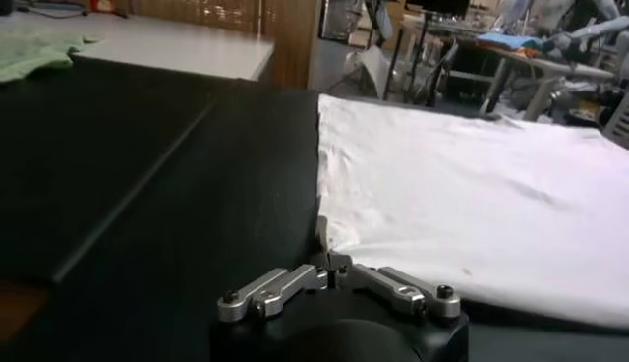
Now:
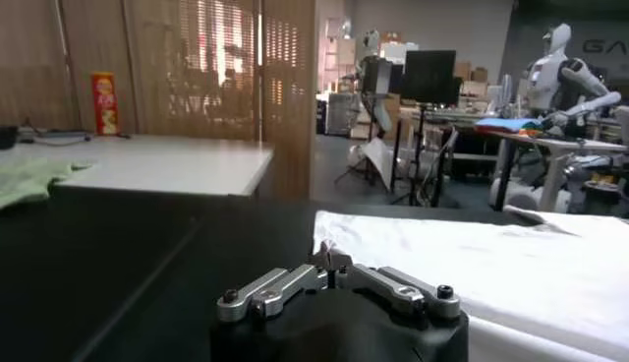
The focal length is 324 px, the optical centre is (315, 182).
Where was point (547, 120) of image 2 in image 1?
[550, 41]
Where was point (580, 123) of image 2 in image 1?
[582, 48]
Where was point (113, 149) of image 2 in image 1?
[112, 26]
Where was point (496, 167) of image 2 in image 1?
[490, 89]
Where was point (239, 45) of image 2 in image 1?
out of view
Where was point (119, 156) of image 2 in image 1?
[123, 35]
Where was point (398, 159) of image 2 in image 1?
[394, 72]
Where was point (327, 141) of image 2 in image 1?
[324, 45]
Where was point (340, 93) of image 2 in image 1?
out of view
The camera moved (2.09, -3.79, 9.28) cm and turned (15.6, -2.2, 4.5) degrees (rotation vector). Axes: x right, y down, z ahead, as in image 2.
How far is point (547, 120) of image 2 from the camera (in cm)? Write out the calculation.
Match in image 1: (550, 41)
Lens distortion: small
Without the rotation = (550, 41) rotated by (-15.6, 2.2, -4.5) degrees = (541, 118)
Disparity in x = 541 - 547 = -6 px, too small to triangulate
Estimated depth ≈ 237.6 cm
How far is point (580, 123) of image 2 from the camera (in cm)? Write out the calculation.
Match in image 1: (582, 48)
Lens distortion: small
Without the rotation = (582, 48) rotated by (-15.6, 2.2, -4.5) degrees = (574, 121)
Disparity in x = 574 - 580 = -6 px, too small to triangulate
Estimated depth ≈ 243.4 cm
